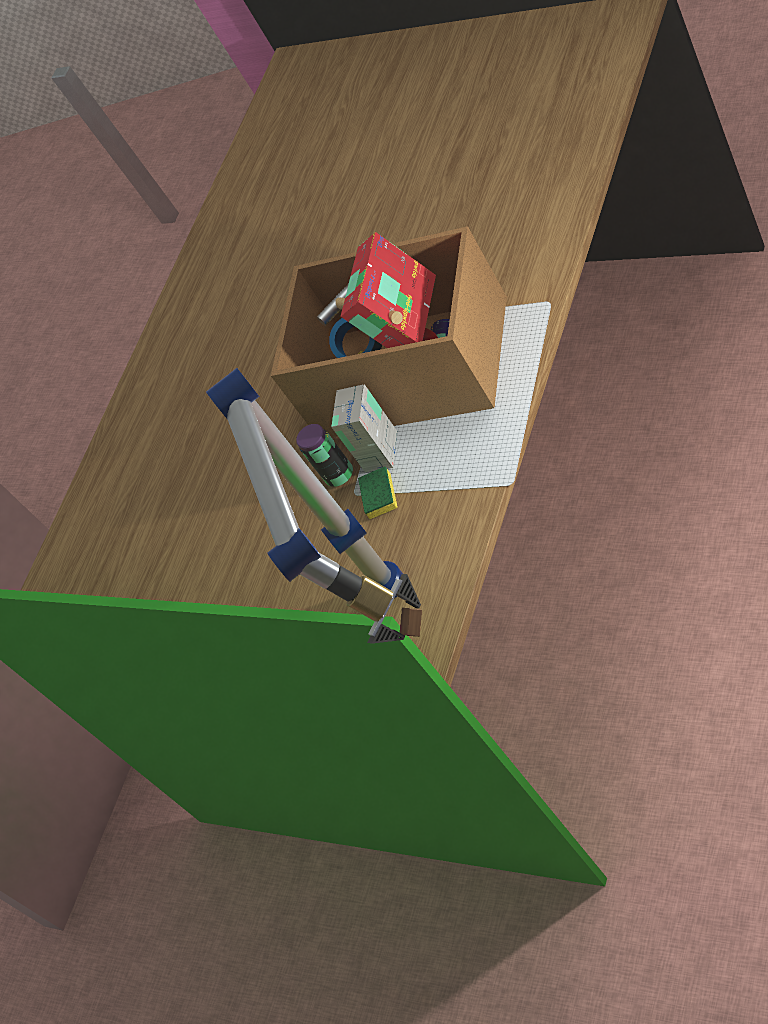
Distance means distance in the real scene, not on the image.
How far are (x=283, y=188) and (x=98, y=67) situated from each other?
8.342 ft

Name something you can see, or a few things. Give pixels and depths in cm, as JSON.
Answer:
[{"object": "block", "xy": [410, 622], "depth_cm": 252.3}, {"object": "box", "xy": [364, 428], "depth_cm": 311.1}]

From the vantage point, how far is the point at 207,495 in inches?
133.88

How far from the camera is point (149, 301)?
213.83 inches

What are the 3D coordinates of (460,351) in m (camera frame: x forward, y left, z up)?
(3.054, -0.148, 0.310)

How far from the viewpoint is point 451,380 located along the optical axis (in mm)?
3127

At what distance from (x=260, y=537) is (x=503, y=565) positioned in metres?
1.048

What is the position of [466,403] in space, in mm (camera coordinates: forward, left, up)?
(3182, -166, 219)

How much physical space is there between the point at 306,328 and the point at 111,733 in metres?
1.068

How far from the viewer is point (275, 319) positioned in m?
3.634

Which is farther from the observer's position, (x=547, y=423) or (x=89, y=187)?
(x=89, y=187)

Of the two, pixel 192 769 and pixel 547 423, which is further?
pixel 547 423

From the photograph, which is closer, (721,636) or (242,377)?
(242,377)

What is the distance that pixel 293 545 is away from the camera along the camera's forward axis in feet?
8.021

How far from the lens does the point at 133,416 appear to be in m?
3.655

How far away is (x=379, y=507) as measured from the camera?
10.278 ft

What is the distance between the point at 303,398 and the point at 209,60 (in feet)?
10.475

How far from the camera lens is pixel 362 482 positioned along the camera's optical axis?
318.8cm
